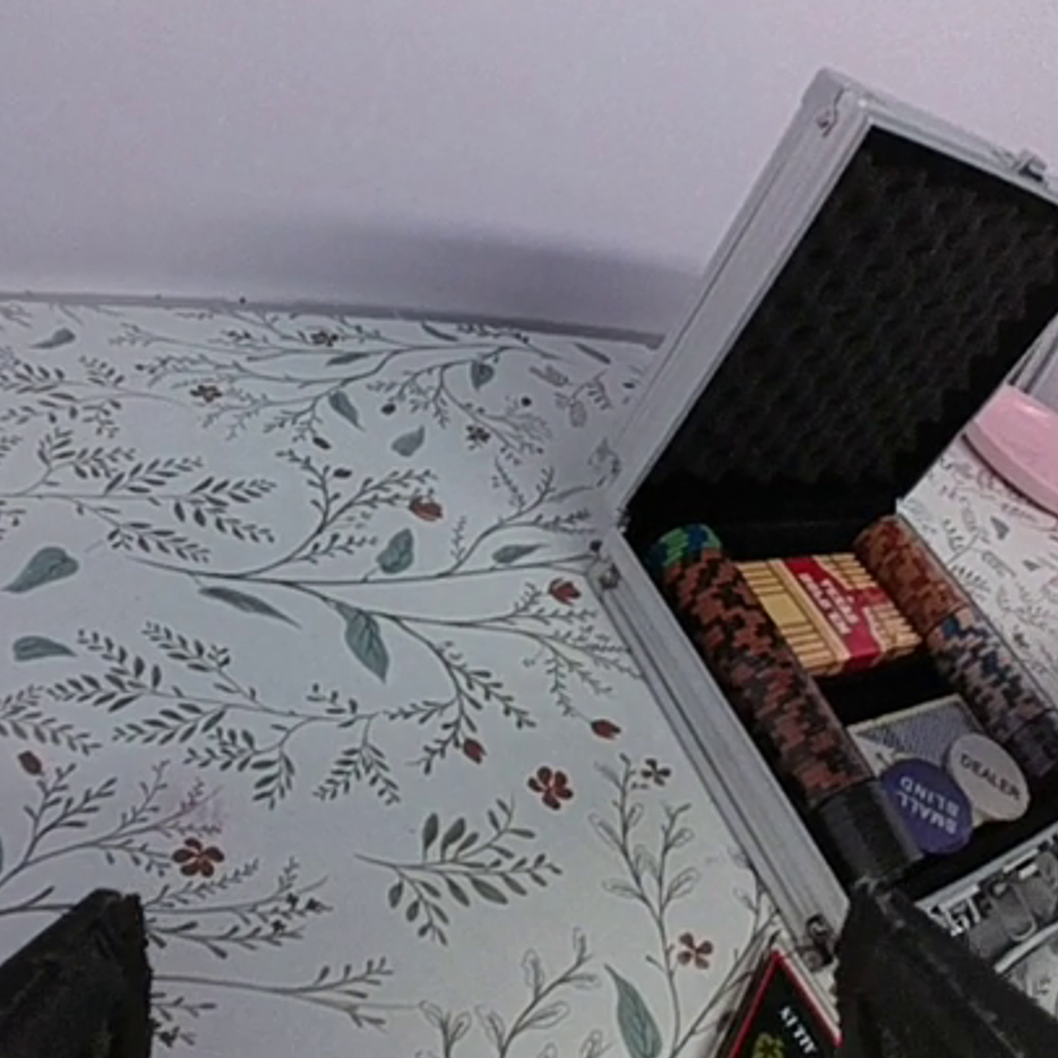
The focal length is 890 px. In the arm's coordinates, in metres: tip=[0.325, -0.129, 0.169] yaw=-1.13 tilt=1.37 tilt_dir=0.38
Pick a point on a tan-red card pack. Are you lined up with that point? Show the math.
Tan-red card pack: pixel (835, 608)
Going straight down, the gripper lands: below the image
Error right in the image ≈ 0.208 m
Error up in the image ≈ 0.242 m
Image right, in the arm's axes = (cos(yaw), sin(yaw)) = (cos(-1.13), sin(-1.13)) = (0.427, -0.904)
Image up, in the arm's axes = (-sin(yaw), cos(yaw)) = (0.904, 0.427)
Move = error right · image right + error up · image up = 0.208 · (0.427, -0.904) + 0.242 · (0.904, 0.427) = (0.308, -0.085) m
Goal = tip + move = (0.325, -0.129) + (0.308, -0.085) = (0.633, -0.214) m
Distance to move = √(0.308² + (-0.085)²) = 0.320 m
Lined up (within 0.02 m)? 0.320 ≥ 0.02, so no
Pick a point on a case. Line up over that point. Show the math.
Case: pixel (853, 368)
Going straight down, the gripper lands: below the image
Error right in the image ≈ 0.177 m
Error up in the image ≈ 0.289 m
Image right, in the arm's axes = (cos(yaw), sin(yaw)) = (cos(-1.13), sin(-1.13)) = (0.427, -0.904)
Image up, in the arm's axes = (-sin(yaw), cos(yaw)) = (0.904, 0.427)
Move = error right · image right + error up · image up = 0.177 · (0.427, -0.904) + 0.289 · (0.904, 0.427) = (0.337, -0.037) m
Goal = tip + move = (0.325, -0.129) + (0.337, -0.037) = (0.662, -0.166) m
Distance to move = √(0.337² + (-0.037)²) = 0.339 m
Lined up before the move (within 0.02 m)? 0.339 ≥ 0.02, so no
